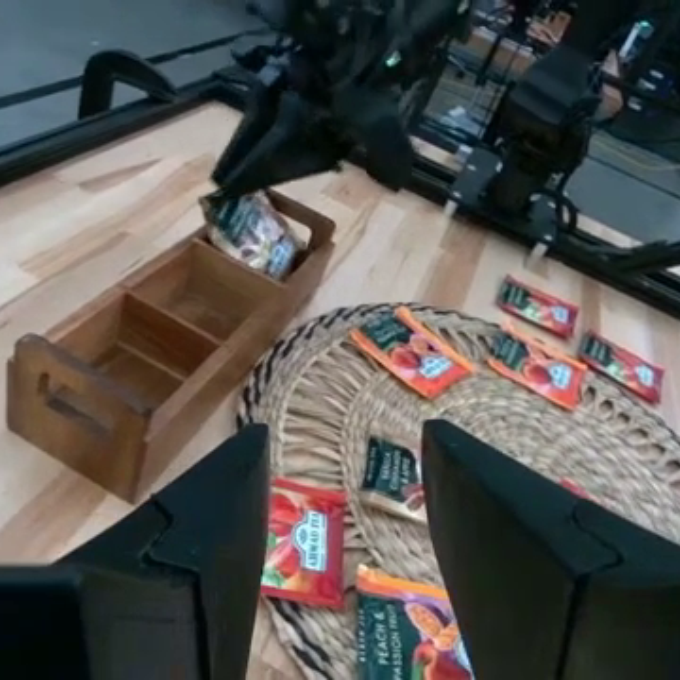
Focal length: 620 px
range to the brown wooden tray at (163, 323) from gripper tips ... 250 mm
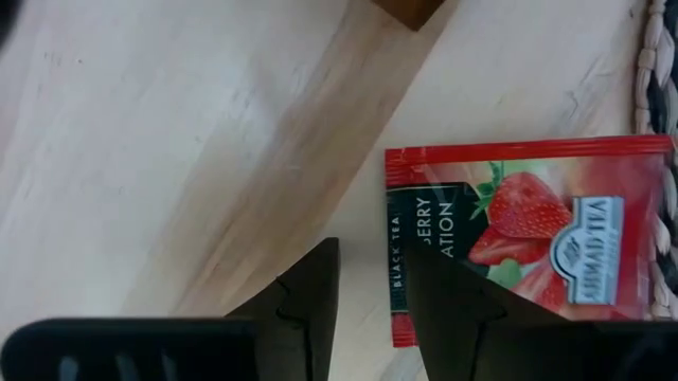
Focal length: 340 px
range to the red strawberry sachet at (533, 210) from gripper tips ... 47 mm
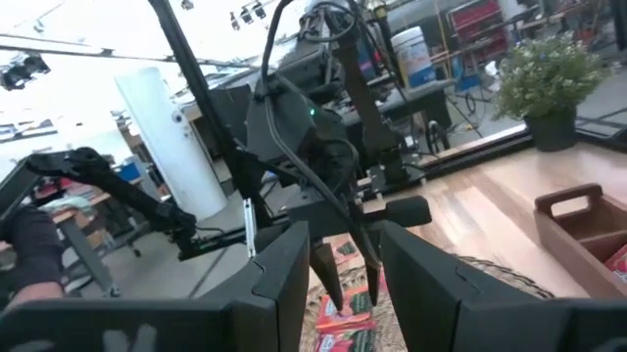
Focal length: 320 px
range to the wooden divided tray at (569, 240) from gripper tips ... 343 mm
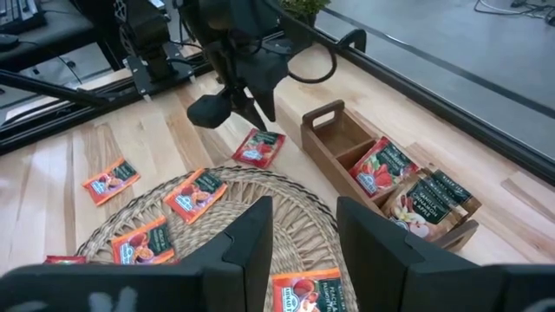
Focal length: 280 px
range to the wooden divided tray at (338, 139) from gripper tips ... 349 mm
